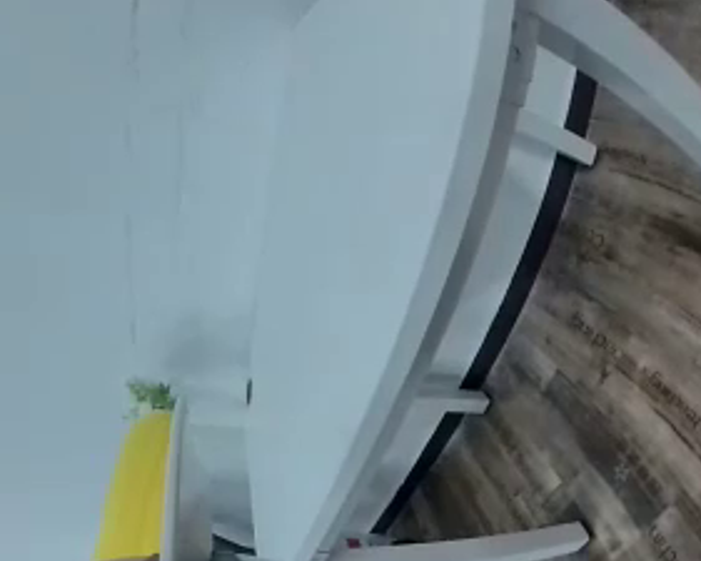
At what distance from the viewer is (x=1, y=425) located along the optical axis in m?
0.81

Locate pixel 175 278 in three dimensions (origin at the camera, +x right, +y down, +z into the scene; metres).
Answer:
(-0.415, -0.019, 0.859)

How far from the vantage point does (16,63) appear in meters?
0.57

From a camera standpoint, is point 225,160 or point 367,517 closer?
point 225,160

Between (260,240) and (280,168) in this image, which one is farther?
(260,240)

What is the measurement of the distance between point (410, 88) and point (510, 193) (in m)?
0.83

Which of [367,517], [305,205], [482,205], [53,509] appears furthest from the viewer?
[367,517]

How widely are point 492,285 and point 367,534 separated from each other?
1.23 metres

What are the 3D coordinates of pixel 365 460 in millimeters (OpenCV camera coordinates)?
(23, 175, 361)

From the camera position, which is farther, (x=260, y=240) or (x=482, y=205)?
(x=260, y=240)

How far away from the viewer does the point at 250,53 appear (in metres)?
0.75

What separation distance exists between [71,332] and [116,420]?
0.34 m

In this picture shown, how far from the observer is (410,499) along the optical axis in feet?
4.82

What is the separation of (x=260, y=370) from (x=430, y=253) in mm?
604

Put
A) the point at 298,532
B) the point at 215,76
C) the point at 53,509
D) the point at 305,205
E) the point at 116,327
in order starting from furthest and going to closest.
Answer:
the point at 53,509 > the point at 116,327 > the point at 215,76 > the point at 305,205 > the point at 298,532

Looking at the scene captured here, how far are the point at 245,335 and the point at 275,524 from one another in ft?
1.76

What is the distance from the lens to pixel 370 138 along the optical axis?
0.39m

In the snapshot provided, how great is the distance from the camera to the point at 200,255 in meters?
0.86

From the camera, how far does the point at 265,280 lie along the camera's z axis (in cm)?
83.7

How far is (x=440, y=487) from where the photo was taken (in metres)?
1.35

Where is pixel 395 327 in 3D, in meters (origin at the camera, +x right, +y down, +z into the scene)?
(0.036, 0.036, 0.312)

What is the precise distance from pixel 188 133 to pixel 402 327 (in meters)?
0.69

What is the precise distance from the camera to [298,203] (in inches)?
24.74
